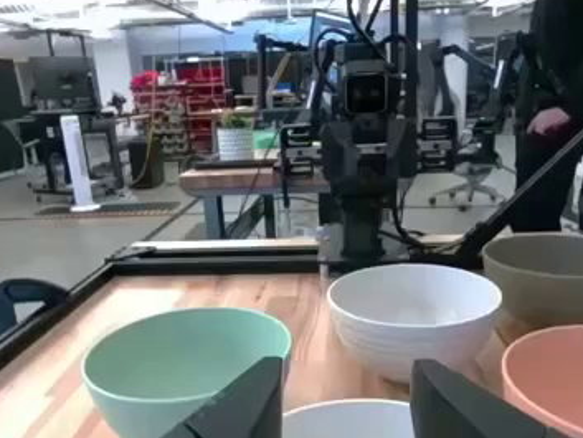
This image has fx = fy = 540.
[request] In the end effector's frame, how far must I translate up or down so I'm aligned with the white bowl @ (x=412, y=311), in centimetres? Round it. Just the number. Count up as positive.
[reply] -14
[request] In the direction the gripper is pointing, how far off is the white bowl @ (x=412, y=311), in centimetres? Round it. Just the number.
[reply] 40
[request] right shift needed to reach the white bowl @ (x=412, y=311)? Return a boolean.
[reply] True
